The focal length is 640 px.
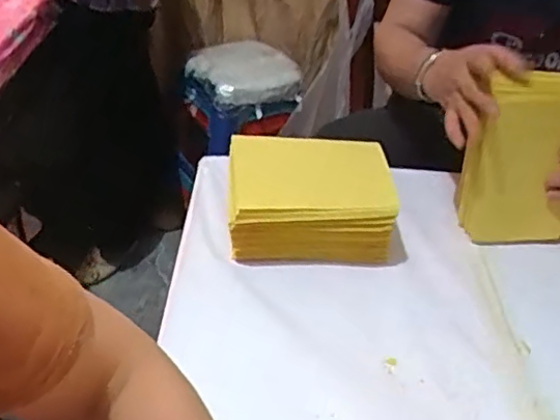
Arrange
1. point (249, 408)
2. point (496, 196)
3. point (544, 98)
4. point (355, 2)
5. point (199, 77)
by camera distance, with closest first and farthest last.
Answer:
point (249, 408) < point (544, 98) < point (496, 196) < point (355, 2) < point (199, 77)

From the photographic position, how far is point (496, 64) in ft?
2.19

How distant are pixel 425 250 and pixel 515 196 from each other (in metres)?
0.17

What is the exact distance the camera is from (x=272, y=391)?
52.6cm

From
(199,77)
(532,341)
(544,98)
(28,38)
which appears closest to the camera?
(532,341)

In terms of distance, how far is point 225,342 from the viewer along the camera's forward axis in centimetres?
55.5

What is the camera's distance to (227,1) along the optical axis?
189.8cm

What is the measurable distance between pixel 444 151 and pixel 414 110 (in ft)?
0.28

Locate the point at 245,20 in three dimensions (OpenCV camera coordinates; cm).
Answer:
(-10.7, -58.5, 197.0)

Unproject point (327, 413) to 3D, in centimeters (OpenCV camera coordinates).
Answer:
(3.8, 16.3, 51.3)

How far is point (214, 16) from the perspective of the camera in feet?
6.49

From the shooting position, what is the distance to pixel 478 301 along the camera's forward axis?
62.3 cm

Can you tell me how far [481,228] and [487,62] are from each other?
0.25 metres

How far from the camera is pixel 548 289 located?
0.64 m

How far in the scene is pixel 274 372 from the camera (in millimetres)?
539

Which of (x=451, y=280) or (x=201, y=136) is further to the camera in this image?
(x=201, y=136)

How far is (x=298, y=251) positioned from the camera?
652 millimetres

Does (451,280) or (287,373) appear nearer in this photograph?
(287,373)

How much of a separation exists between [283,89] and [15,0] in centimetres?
72.5

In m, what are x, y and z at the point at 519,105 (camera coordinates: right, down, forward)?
(0.249, -0.109, 0.656)

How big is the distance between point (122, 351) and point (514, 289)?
45.7cm

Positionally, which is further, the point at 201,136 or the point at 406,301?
the point at 201,136

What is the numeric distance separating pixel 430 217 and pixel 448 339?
0.20 meters
